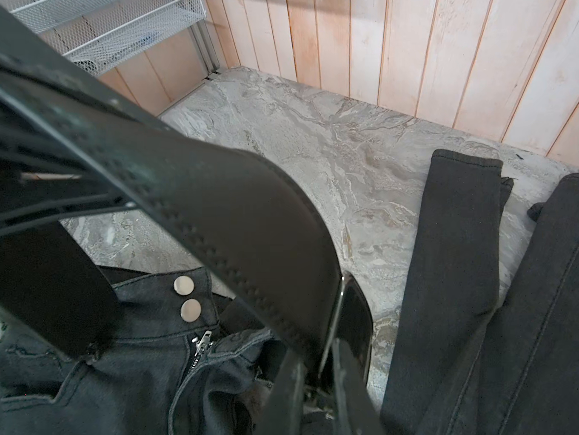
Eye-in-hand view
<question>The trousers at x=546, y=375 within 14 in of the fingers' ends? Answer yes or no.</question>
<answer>yes</answer>
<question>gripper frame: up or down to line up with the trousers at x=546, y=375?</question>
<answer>down</answer>
